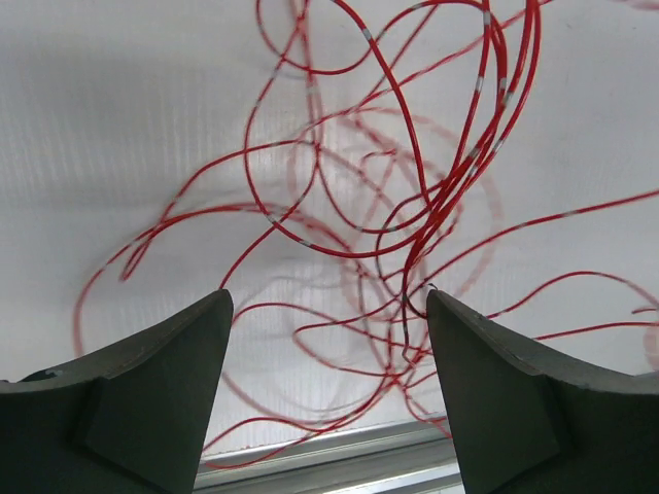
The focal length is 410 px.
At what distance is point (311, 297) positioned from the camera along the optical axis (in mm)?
204

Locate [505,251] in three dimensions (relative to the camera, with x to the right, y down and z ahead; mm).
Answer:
(107, -3, 224)

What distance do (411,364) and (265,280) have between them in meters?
0.10

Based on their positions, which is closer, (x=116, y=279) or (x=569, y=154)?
(x=116, y=279)

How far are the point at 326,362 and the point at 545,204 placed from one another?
0.496ft

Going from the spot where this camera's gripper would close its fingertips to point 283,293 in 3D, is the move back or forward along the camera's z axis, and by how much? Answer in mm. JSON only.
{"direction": "forward", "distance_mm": 50}

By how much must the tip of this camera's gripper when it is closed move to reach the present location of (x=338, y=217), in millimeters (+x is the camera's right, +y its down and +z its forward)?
(13, -36, 47)

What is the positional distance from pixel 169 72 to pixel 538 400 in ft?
0.56

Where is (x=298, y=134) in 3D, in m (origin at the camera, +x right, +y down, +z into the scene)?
(-0.008, -0.055, 0.182)

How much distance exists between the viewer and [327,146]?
187 millimetres

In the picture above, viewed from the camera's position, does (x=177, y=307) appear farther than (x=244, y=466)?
No

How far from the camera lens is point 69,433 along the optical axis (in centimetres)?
6.2

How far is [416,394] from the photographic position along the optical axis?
0.24 m

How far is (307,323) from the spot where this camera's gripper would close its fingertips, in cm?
6.0

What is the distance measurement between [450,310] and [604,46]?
19.2 cm

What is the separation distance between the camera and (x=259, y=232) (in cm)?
18.9

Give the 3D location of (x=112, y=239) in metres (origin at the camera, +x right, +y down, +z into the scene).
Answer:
(-0.087, -0.008, 0.175)

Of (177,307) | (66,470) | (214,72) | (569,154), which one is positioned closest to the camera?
(66,470)

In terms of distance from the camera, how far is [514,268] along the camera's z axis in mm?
228

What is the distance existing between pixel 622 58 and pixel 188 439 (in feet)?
0.90

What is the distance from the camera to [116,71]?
0.525 feet

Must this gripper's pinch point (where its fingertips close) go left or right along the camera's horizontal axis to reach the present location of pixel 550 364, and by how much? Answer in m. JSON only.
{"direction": "right", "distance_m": 0.048}

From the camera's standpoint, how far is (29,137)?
15.8cm

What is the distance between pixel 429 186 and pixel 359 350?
0.09 metres

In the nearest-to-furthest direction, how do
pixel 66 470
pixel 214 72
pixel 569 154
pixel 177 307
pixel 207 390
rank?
1. pixel 66 470
2. pixel 207 390
3. pixel 214 72
4. pixel 177 307
5. pixel 569 154

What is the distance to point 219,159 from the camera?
17.7cm
